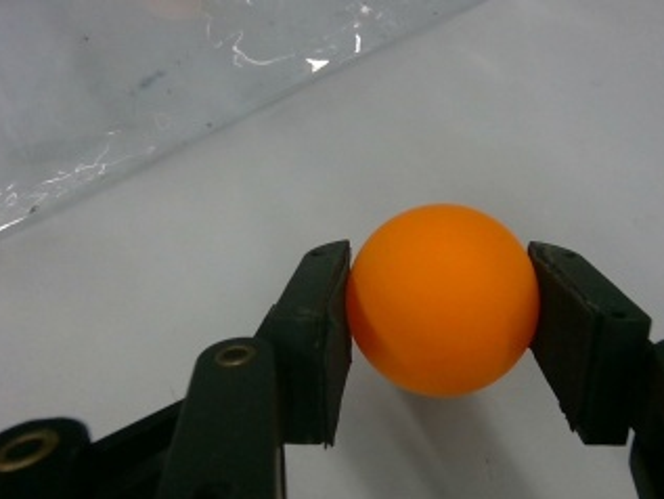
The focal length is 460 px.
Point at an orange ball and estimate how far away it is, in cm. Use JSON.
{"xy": [443, 284], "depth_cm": 7.0}
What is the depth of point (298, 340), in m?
0.063
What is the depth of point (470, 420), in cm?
13.1
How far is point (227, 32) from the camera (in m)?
0.188
